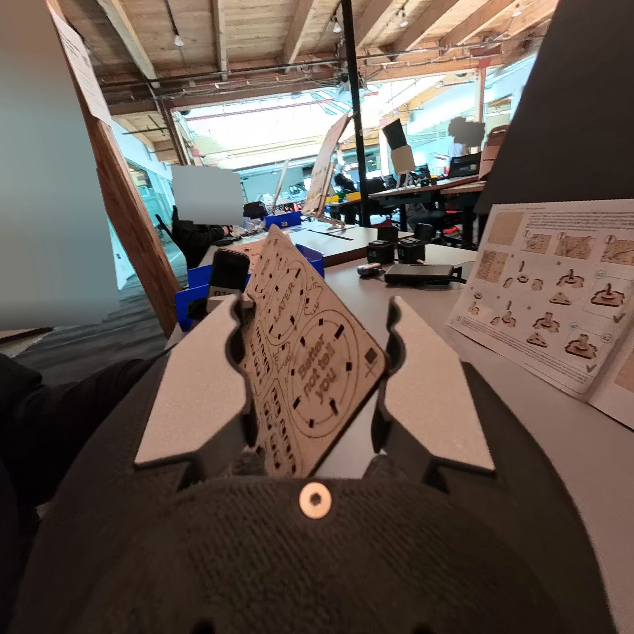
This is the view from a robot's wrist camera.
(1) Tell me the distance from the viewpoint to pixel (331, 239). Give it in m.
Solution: 1.110 m
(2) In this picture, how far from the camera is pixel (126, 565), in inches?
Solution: 1.7 in
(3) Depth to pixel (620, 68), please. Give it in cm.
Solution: 24.3 cm
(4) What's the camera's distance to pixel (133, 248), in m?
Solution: 1.674 m
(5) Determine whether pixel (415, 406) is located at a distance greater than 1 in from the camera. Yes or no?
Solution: yes
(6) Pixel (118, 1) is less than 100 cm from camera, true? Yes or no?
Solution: no
